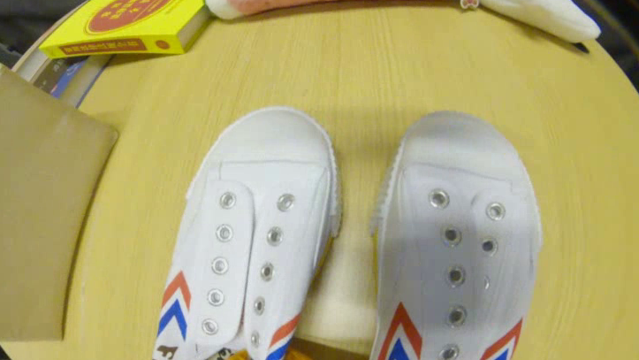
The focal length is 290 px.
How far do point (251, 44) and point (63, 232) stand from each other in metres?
0.280

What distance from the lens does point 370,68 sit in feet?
0.698

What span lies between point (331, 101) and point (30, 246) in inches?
11.42

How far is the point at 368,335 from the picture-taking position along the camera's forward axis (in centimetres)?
13.4

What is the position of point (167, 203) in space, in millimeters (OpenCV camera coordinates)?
(-110, 17, 187)

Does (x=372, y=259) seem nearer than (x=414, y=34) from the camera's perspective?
Yes

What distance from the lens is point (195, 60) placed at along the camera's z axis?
260 millimetres

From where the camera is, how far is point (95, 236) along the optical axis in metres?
0.186

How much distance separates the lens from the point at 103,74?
303mm

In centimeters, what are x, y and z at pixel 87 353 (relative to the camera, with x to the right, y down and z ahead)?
(-20.5, 17.1, 14.1)

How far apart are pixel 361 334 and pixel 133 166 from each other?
231mm

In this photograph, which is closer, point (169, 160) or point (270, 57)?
point (169, 160)

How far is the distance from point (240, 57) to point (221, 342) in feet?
0.876

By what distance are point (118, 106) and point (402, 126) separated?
291 millimetres

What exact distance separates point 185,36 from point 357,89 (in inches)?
8.33

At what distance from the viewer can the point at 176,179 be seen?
195 millimetres

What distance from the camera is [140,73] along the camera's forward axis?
10.83 inches

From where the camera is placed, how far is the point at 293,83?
0.711ft

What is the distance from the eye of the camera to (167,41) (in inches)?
9.79

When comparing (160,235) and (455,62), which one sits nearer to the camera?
(160,235)

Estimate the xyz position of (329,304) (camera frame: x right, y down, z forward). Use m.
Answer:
(0.007, 0.078, 0.144)
